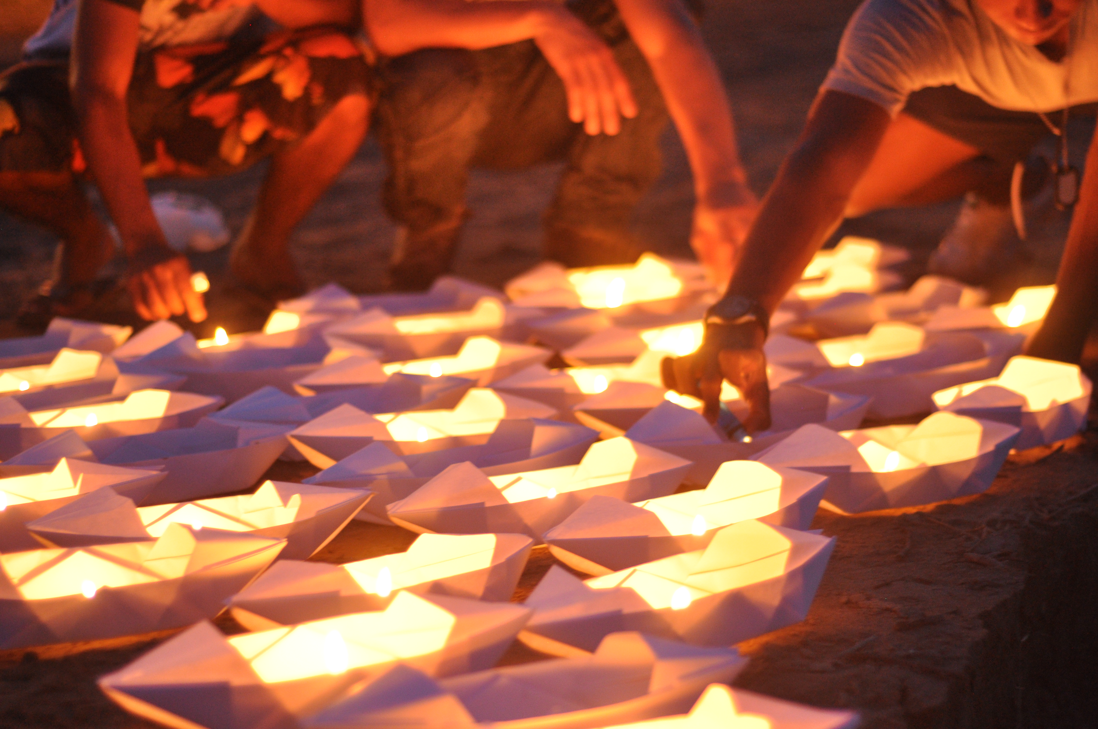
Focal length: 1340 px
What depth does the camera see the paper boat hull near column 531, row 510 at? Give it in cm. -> About 119.9 centimeters
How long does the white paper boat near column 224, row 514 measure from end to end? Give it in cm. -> About 29.1 centimeters
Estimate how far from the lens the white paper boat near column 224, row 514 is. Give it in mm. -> About 1183 millimeters
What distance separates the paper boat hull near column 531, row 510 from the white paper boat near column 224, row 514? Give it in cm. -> About 27.1 centimeters
